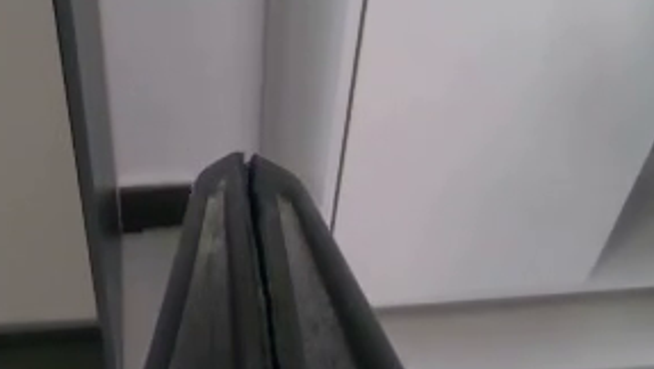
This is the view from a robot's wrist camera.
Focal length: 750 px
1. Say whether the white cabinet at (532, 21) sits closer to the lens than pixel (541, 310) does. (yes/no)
yes
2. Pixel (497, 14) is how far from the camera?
47cm
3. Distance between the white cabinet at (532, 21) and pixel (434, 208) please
15cm
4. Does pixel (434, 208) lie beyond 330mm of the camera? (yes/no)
yes
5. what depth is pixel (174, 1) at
67cm
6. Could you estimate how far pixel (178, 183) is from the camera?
80cm
